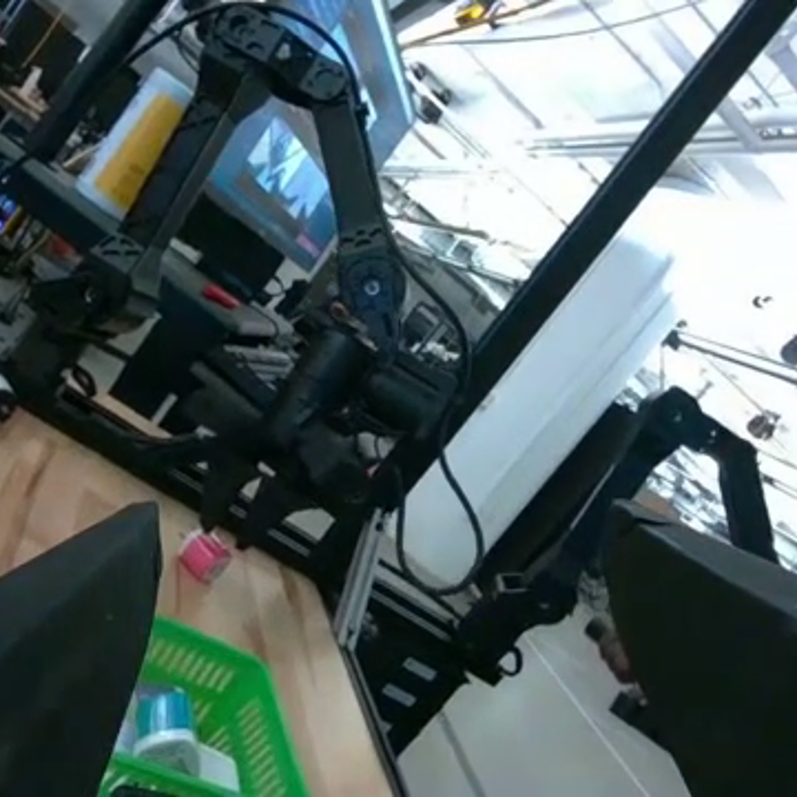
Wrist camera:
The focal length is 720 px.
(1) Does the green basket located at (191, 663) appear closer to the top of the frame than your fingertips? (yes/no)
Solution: No.
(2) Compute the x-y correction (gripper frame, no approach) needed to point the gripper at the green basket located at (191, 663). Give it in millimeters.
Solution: The gripper should go 83mm left and 220mm down.
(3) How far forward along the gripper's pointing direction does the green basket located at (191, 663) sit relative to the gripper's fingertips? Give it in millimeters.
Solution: 234mm ahead.
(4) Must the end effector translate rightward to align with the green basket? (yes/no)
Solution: No
